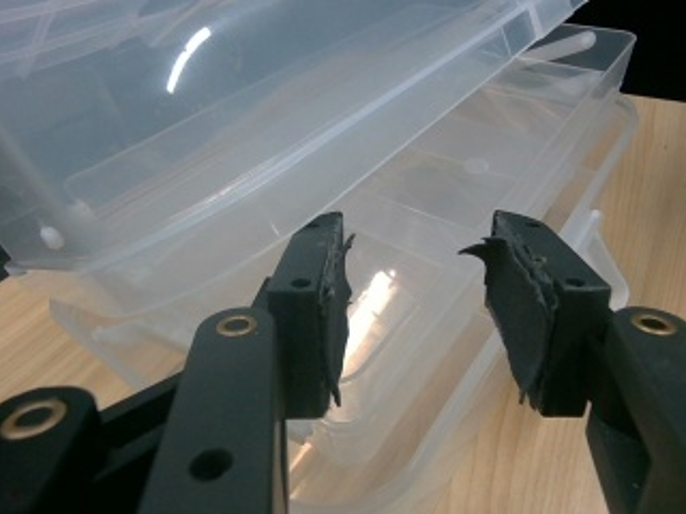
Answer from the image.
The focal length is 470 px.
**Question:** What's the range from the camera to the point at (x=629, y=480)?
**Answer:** I'd estimate 0.064 m.

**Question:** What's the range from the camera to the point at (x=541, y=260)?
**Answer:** I'd estimate 0.086 m.

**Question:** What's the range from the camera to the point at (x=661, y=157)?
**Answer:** I'd estimate 0.419 m.

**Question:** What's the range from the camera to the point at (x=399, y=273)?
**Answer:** I'd estimate 0.337 m.

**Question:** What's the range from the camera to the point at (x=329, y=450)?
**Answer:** I'd estimate 0.249 m.

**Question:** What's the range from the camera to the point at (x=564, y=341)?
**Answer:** I'd estimate 0.078 m.

